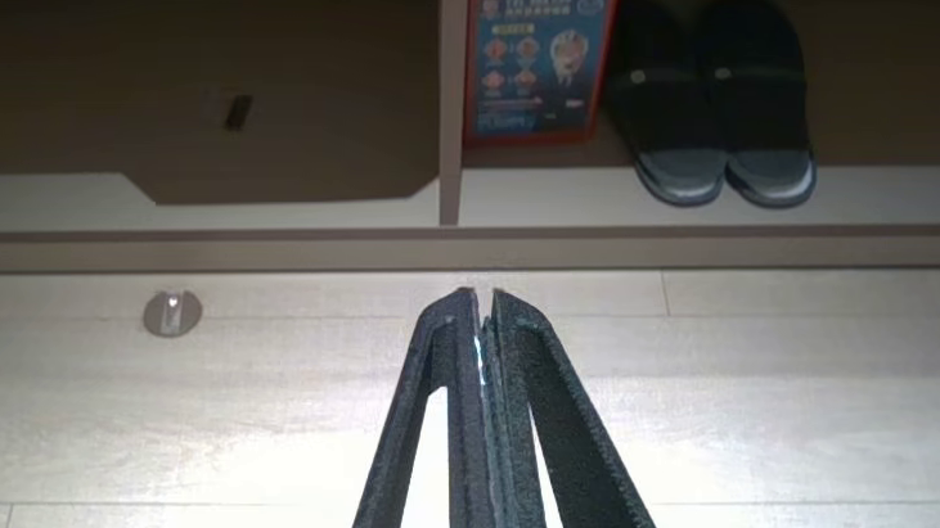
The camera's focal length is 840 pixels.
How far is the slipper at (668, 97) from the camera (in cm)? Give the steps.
True size ≈ 9.6 cm
Edge pixels: (611, 117), (702, 86)
Size in the image = √((702 - 611)² + (117 - 86)²) = 96 px
Distance from the camera = focal length · true size / size in the image = 840 · 9.6 / 96 = 84.0 cm
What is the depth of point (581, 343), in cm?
81.9
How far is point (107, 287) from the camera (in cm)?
86.4
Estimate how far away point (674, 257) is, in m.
0.843
